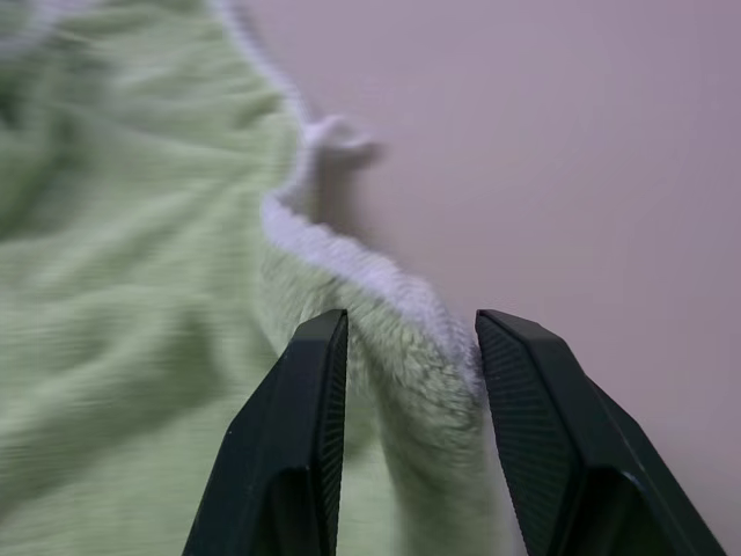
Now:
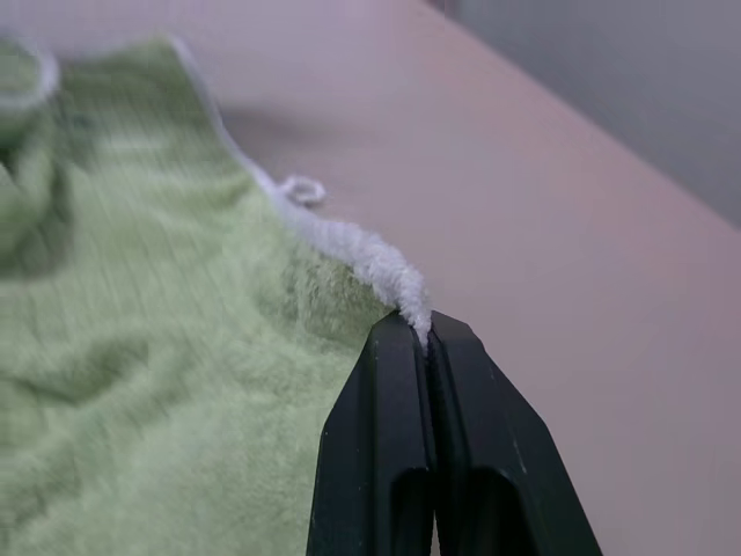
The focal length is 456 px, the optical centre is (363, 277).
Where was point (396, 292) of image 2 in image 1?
moved
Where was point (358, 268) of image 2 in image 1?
moved
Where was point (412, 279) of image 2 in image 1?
moved
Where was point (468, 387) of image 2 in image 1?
on the gripper
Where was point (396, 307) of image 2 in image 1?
on the gripper
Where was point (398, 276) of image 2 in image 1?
moved
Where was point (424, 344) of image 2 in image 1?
on the gripper
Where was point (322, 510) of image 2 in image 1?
on the gripper
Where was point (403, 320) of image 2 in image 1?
on the gripper
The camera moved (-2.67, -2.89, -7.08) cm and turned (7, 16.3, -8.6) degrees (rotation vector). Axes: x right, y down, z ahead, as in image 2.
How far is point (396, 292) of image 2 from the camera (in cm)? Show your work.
Same point in image 1: it moved, so can't triangulate
Estimated depth ~ 9.1 cm
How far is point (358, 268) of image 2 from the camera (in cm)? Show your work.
Same point in image 1: it moved, so can't triangulate
Estimated depth ~ 10.7 cm
